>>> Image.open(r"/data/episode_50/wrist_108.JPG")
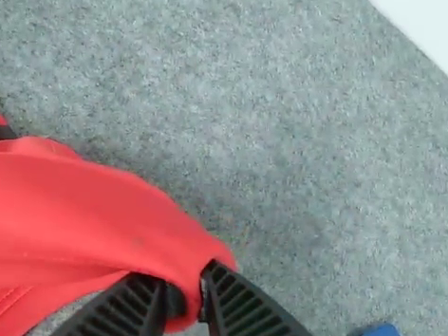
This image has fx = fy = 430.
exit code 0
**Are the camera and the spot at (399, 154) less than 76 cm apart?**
yes

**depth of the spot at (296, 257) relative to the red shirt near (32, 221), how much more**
19 cm

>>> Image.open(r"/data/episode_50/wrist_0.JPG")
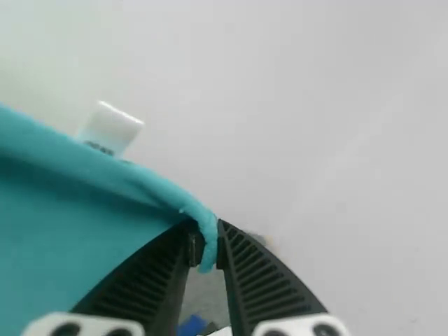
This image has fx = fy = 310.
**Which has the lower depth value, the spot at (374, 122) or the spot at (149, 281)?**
the spot at (149, 281)

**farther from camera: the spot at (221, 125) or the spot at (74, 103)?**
the spot at (221, 125)

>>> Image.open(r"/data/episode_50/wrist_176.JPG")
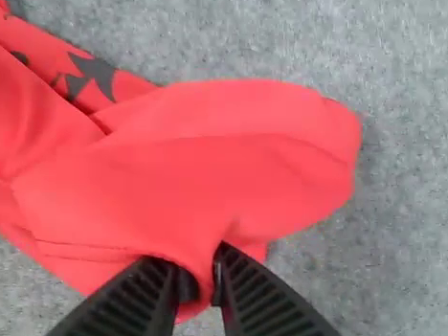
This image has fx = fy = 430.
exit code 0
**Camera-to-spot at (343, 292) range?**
30 cm

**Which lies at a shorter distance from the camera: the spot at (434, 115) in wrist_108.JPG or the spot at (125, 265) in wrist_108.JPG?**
the spot at (125, 265) in wrist_108.JPG

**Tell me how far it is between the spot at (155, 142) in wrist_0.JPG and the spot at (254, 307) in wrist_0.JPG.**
51 cm

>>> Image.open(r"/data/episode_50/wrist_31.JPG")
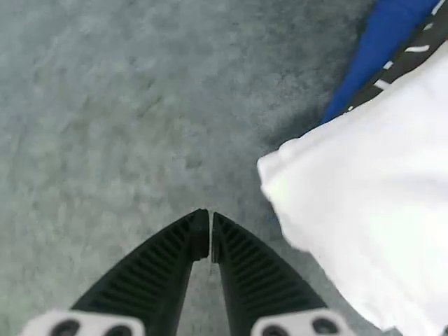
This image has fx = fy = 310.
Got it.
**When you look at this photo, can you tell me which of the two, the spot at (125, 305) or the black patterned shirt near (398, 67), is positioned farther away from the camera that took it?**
the black patterned shirt near (398, 67)

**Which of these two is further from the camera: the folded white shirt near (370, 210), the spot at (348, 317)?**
the spot at (348, 317)

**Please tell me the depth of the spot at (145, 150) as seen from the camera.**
22 cm

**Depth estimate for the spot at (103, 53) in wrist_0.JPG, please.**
46 cm

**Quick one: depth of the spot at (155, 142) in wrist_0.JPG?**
56 cm

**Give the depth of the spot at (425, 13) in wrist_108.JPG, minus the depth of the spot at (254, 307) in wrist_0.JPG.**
29 cm

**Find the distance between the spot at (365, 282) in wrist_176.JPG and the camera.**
30 cm

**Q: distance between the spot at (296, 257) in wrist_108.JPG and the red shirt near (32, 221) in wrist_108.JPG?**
23 cm

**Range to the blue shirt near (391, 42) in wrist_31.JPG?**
18 cm

